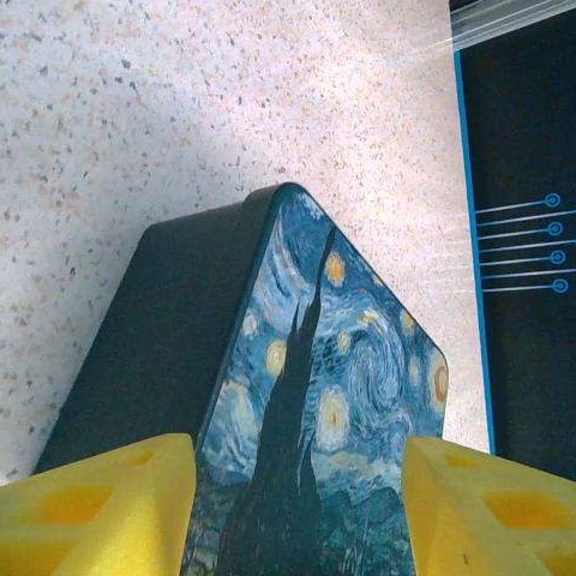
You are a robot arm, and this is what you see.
**The painted tin located at column 340, row 397: left or right of the hand?**
right

**Moving forward 5 inches along where it's aimed, does the hand stay short of the painted tin located at column 340, row 397? True or false?**
false

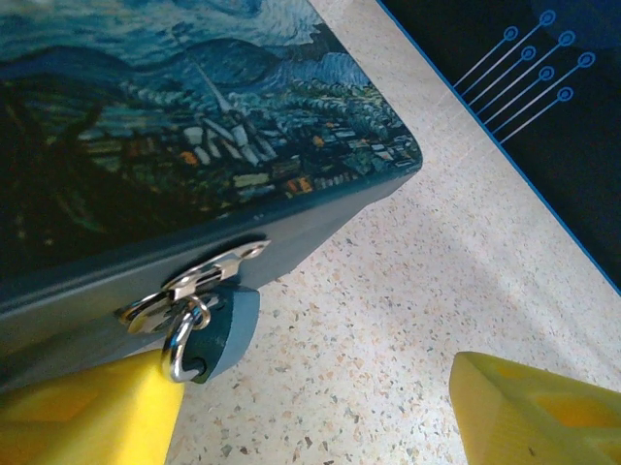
**The painted night-sky tin located at column 195, row 127: left or right of the hand?**
left

